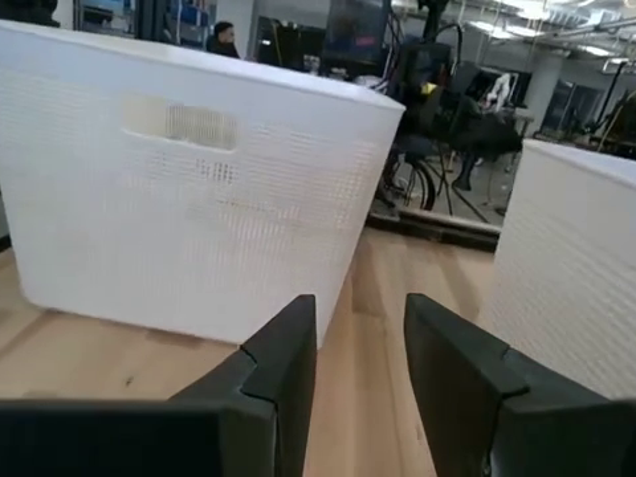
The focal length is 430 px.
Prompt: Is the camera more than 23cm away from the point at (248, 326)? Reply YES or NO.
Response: YES

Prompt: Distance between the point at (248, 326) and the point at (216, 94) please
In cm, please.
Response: 16.9cm

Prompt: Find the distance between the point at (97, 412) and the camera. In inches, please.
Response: 1.3in

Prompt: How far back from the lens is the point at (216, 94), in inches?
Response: 10.1in

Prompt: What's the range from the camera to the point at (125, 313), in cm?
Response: 33.5cm

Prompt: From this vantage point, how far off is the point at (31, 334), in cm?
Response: 31.2cm

